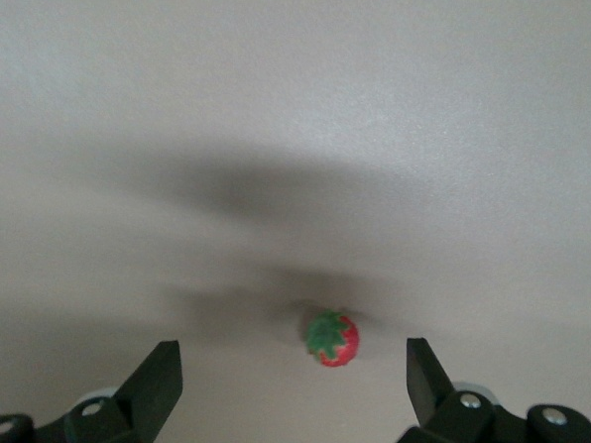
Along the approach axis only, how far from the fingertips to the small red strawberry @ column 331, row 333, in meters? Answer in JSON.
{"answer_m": 0.053}
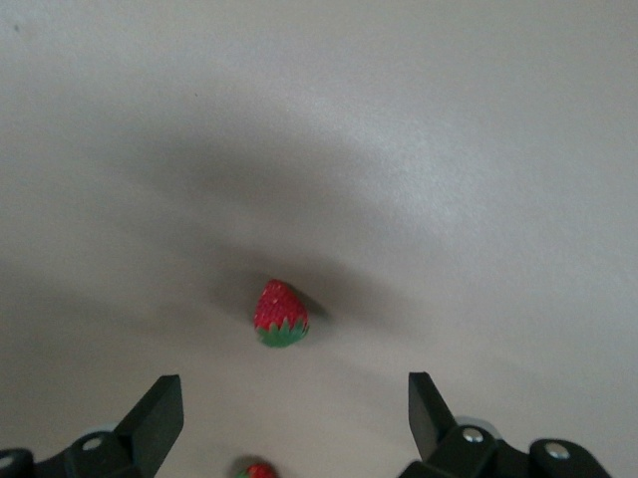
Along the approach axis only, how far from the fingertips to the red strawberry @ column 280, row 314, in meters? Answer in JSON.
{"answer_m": 0.041}
